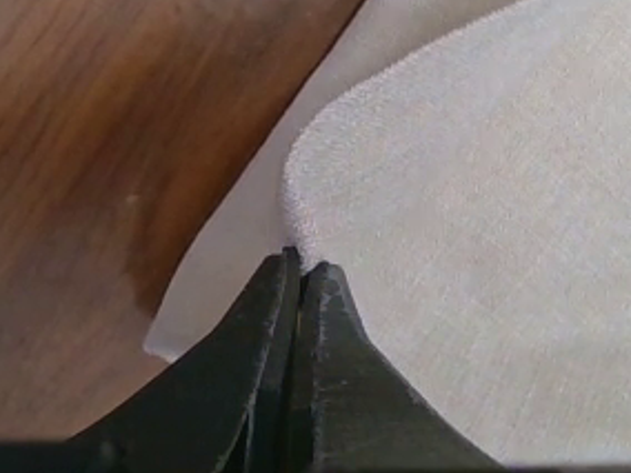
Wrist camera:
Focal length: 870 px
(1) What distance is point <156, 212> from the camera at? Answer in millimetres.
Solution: 224
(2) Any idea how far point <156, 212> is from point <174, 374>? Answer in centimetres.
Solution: 13.1
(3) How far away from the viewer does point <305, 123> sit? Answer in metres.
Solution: 0.222
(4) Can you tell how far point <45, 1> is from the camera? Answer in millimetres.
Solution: 203
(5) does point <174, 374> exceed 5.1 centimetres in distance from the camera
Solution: Yes
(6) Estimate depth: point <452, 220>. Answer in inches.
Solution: 9.4
